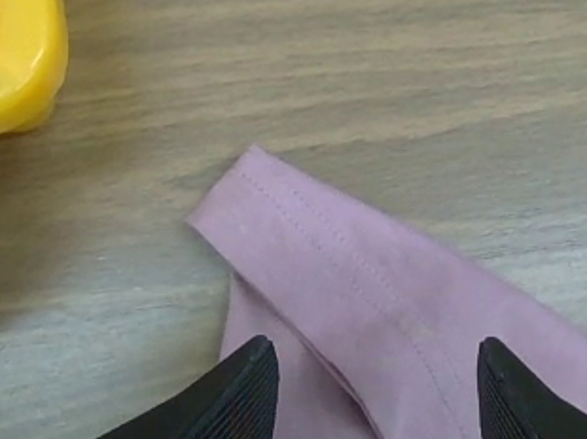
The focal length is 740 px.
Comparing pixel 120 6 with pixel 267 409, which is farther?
pixel 120 6

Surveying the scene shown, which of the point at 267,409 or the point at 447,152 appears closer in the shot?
the point at 267,409

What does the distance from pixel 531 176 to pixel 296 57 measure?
0.253 feet

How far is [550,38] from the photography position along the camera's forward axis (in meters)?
0.22

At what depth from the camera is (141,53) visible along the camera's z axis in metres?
0.21

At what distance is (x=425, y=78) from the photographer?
21.8 cm

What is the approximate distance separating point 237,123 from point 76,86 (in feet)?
0.14

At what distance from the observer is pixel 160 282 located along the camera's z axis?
0.21 metres

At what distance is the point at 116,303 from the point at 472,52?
0.12 m

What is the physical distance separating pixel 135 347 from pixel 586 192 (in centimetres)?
13.7

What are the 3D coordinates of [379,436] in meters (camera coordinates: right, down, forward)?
(0.023, 0.059, 0.198)

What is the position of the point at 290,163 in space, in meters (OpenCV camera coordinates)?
(0.000, -0.015, 0.209)

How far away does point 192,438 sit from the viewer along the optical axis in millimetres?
95

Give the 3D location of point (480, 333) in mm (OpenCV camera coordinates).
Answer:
(53, 33, 206)

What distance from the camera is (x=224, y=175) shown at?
0.21m

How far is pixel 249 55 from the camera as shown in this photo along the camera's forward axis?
0.22 meters

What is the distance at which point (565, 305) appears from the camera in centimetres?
21.0

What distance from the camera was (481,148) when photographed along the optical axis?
0.22 m

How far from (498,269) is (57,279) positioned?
12.1cm

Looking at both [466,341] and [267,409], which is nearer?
[267,409]

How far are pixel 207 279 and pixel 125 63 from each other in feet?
0.21
